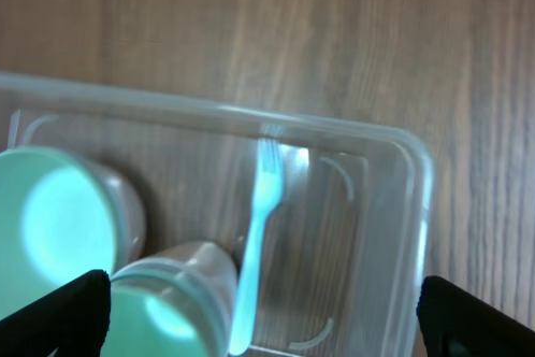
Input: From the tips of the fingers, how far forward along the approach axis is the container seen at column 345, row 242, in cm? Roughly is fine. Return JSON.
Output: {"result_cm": 13}
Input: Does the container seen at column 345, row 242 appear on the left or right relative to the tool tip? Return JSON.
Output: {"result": "right"}
